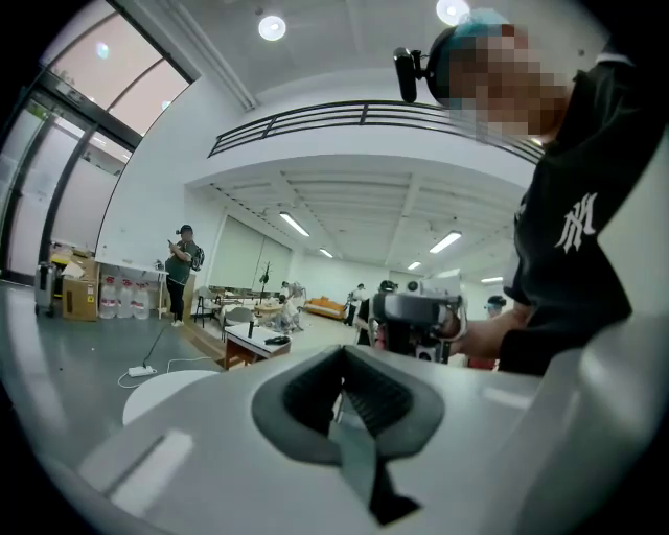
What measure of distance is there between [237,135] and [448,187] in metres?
3.708

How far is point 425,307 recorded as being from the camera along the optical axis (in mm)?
155

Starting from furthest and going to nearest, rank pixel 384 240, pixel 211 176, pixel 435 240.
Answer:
pixel 384 240 → pixel 435 240 → pixel 211 176

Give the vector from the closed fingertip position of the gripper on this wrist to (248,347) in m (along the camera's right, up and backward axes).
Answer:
(-0.889, -0.736, -1.187)

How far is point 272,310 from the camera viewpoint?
13.556 feet

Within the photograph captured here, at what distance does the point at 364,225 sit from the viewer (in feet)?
11.780

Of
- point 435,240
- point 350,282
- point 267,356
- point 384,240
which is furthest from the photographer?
point 350,282

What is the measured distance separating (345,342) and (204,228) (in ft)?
14.424

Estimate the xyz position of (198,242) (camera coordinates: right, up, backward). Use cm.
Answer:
(-304.9, 49.8, -270.5)

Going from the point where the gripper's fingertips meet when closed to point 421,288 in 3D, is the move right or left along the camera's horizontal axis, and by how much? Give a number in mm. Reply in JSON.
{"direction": "right", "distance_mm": 117}

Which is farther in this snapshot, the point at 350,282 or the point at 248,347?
the point at 350,282

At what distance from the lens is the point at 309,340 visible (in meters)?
3.640

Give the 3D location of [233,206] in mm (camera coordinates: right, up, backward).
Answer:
(-2643, 1492, -3361)

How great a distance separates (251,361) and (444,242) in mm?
3527

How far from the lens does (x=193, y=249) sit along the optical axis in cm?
220.0

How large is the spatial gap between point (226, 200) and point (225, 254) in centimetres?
137.4

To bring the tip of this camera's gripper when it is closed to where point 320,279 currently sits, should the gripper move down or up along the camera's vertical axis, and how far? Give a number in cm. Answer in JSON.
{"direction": "down", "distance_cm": 46.7}

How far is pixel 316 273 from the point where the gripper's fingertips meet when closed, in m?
6.041

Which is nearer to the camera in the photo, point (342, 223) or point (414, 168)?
point (414, 168)

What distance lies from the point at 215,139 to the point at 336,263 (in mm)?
5208

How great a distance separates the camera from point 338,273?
5906 millimetres

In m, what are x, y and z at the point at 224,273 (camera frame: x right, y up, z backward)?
(-3.040, -0.192, -3.609)

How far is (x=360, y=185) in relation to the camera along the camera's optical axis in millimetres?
2157

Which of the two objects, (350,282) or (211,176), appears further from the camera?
(350,282)

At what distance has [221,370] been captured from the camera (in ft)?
4.092

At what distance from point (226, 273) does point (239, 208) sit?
1.750 m

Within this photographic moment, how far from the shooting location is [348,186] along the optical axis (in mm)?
2230
